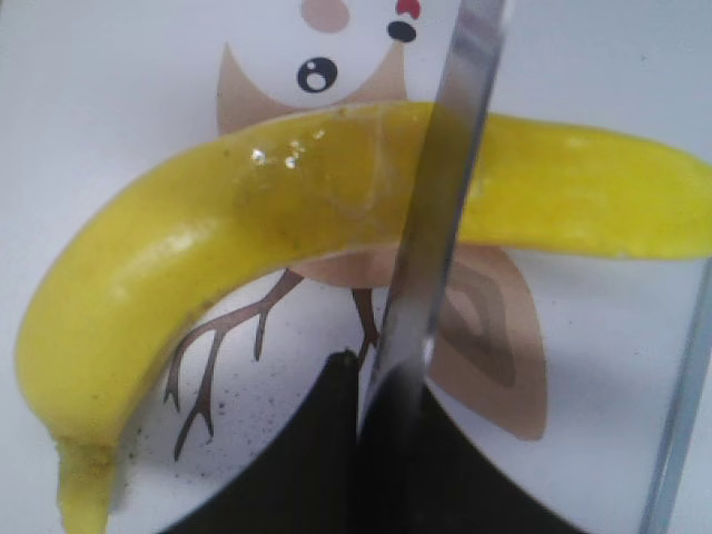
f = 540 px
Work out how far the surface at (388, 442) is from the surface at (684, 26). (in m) 0.159
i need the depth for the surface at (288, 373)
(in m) 0.150
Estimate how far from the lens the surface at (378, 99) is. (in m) 0.154
